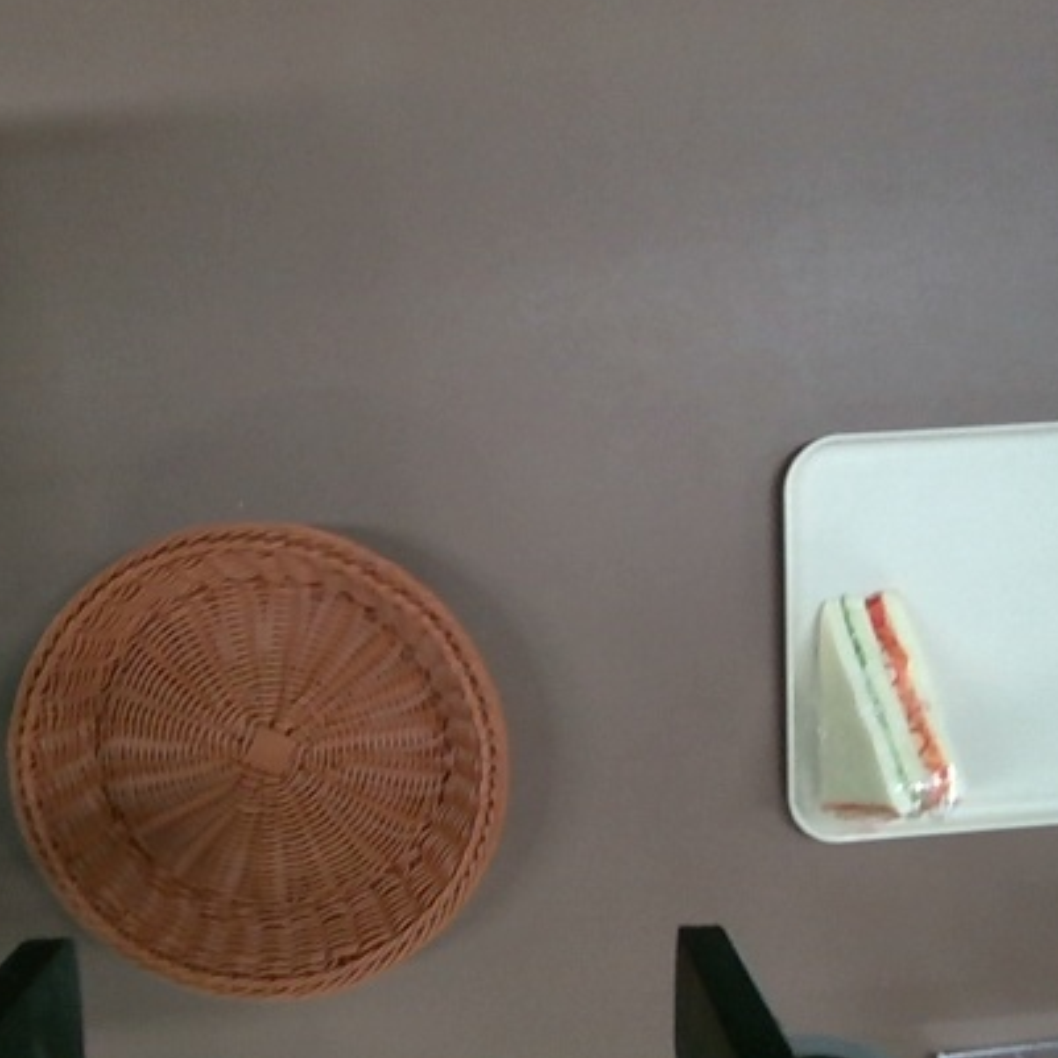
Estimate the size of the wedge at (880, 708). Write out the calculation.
Actual span ≈ 14.1 cm
Opposite edges: (871, 595), (889, 816)
Span in pixels = √((889 − 871)² + (816 − 595)²) = 222 px
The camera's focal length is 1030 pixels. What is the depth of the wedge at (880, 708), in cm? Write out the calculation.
Distance from the camera = focal length × actual span ÷ span in pixels = 1030 × 14.1 ÷ 222 = 65.4 cm
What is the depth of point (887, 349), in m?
0.632
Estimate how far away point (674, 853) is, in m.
0.681
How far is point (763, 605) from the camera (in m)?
0.656
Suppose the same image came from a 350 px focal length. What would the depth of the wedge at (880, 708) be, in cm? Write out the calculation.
Distance from the camera = focal length × actual span ÷ span in pixels = 350 × 14.1 ÷ 222 = 22.2 cm
